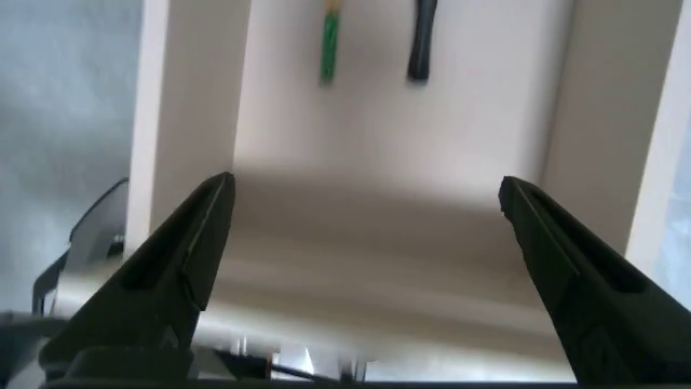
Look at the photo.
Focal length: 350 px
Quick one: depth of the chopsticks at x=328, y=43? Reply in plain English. From where the picture was taken, the chopsticks at x=328, y=43 is about 15.1 in away.
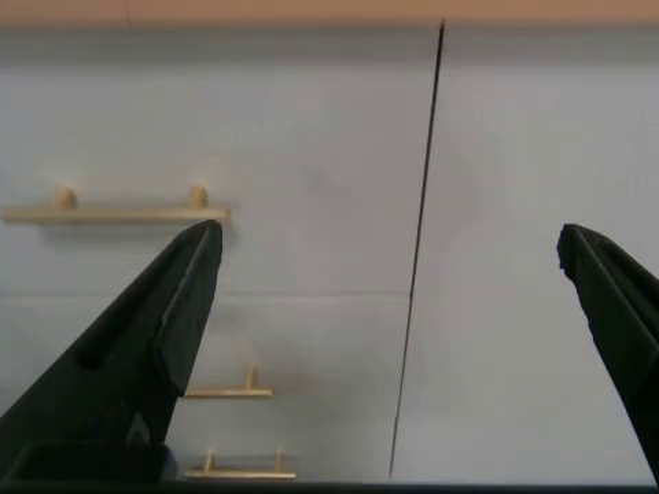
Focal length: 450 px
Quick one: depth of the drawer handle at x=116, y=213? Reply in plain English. From where the picture was taken, the drawer handle at x=116, y=213 is about 11.1 in away.
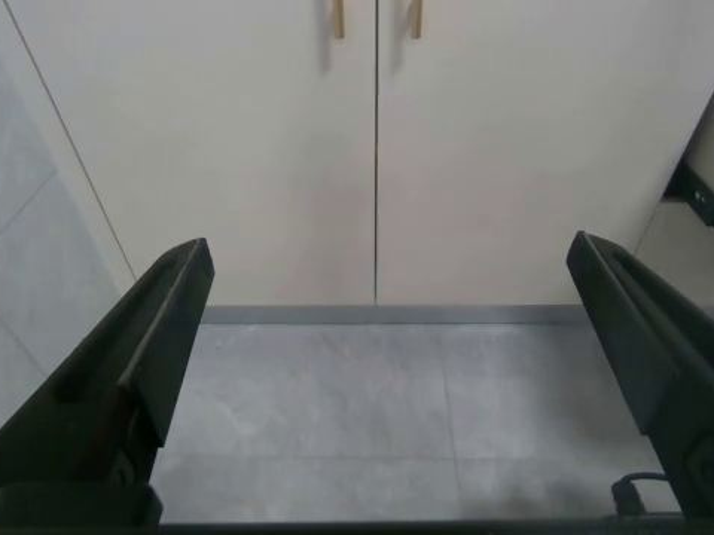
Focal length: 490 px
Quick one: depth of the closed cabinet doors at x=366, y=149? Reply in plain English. From where the picture was taken, the closed cabinet doors at x=366, y=149 is about 24.7 in away.
